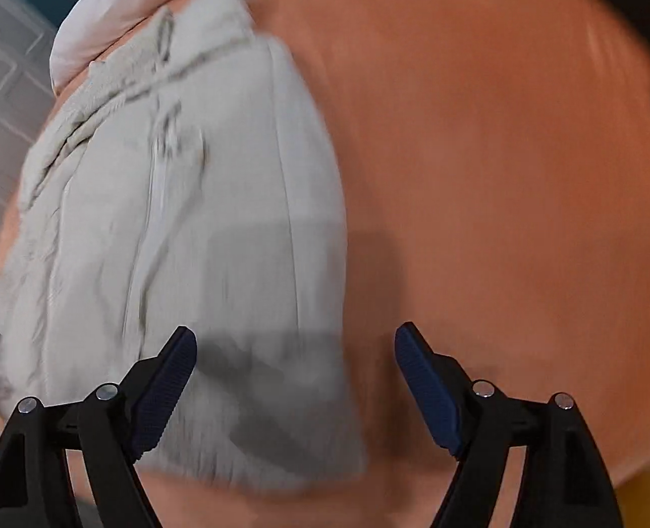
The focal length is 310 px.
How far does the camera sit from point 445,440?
0.072 metres

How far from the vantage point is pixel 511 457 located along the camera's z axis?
10.5cm

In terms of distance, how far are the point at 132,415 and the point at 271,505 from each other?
111mm

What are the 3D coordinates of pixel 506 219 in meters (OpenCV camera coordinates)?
(0.089, -0.020, 0.134)

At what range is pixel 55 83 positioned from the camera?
66.3 centimetres

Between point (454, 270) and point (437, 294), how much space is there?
0.045 feet

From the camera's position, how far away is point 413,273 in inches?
5.61

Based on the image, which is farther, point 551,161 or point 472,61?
point 472,61

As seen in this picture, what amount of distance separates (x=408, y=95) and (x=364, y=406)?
17.8cm

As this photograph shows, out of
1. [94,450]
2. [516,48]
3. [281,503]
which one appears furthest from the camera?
[516,48]

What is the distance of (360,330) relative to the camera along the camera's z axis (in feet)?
0.469

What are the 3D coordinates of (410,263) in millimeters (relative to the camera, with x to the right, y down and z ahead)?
(40, 0, 144)

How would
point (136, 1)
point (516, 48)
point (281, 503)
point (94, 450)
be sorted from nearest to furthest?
point (94, 450) → point (281, 503) → point (516, 48) → point (136, 1)

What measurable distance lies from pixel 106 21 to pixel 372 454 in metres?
1.117

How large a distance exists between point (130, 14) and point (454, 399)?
41.97 inches

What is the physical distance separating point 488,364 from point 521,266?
1.84 inches

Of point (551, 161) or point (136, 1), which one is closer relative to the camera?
point (551, 161)

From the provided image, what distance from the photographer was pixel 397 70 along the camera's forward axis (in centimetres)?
18.1

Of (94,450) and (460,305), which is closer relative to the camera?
(94,450)

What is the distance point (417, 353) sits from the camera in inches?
4.01

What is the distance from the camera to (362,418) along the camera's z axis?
132 millimetres

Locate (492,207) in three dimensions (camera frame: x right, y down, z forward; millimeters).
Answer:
(84, -27, 138)

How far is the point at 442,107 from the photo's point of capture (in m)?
0.162
